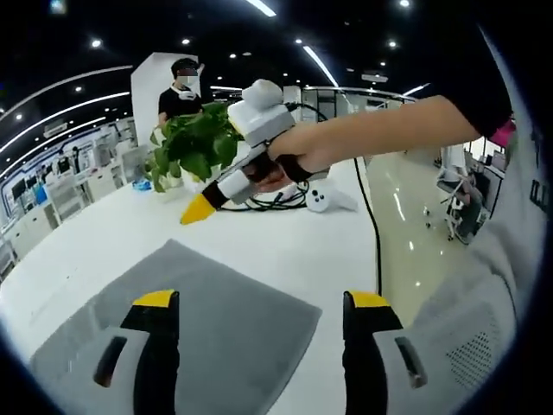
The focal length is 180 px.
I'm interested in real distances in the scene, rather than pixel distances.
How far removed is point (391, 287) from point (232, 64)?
16.843ft

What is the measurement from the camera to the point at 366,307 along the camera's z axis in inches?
3.10

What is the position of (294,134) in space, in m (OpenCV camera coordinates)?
(0.028, -0.085, 0.194)

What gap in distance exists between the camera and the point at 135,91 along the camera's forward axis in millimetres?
2337

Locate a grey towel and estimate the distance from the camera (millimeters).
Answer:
(217, 307), 227 millimeters

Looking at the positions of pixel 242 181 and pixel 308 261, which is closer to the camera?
pixel 242 181

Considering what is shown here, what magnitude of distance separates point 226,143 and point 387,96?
691.2 centimetres

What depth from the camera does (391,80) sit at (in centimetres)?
383.6

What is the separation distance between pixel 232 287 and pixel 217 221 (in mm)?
205

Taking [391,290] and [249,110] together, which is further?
[391,290]

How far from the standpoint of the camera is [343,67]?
12.578ft

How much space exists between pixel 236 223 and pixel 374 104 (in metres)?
6.835

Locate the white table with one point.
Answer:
[285,242]

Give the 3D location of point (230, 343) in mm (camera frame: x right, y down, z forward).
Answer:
(-48, 164, 178)

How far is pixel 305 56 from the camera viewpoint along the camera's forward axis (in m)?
3.357

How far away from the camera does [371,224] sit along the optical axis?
0.382m

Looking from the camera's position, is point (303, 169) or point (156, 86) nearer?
point (303, 169)

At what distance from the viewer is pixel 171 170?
0.493 metres

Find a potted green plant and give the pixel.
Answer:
(194,143)

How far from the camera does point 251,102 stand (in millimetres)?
184
